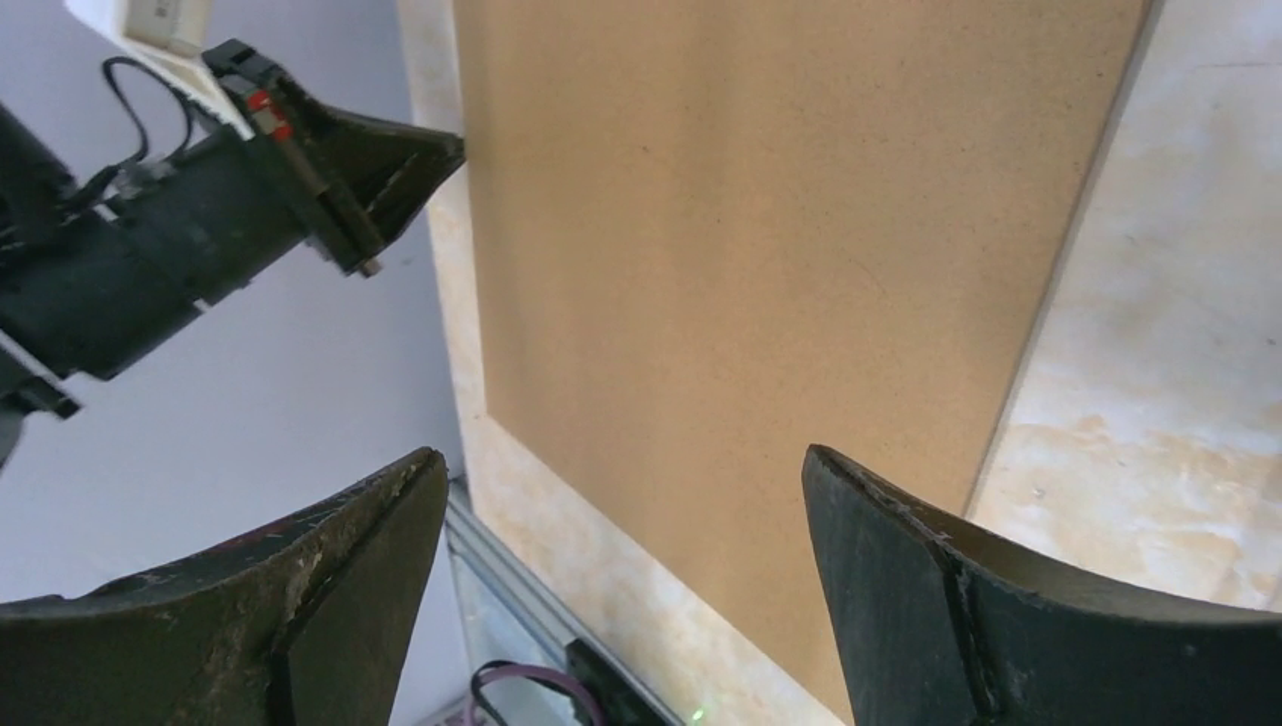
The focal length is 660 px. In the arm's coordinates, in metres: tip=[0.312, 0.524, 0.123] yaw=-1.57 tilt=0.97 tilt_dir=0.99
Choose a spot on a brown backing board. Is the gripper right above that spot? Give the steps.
Brown backing board: pixel (776, 174)
Spot straight below the gripper: (870, 356)
Error right in the picture ≈ -0.041 m
Error up in the picture ≈ 0.052 m
Picture right, in the arm's axes = (cos(yaw), sin(yaw)) = (cos(-1.57), sin(-1.57)) = (0.001, -1.000)
Picture up, in the arm's axes = (-sin(yaw), cos(yaw)) = (1.000, 0.001)
Move = error right × picture right + error up × picture up = -0.041 × (0.001, -1.000) + 0.052 × (1.000, 0.001) = (0.052, 0.041) m
New position = tip + move = (0.312, 0.524) + (0.052, 0.041) = (0.364, 0.565) m
Length of the move = √(0.052² + 0.041²) = 0.066 m
Lined up (within 0.02 m)? 0.066 ≥ 0.02, so no
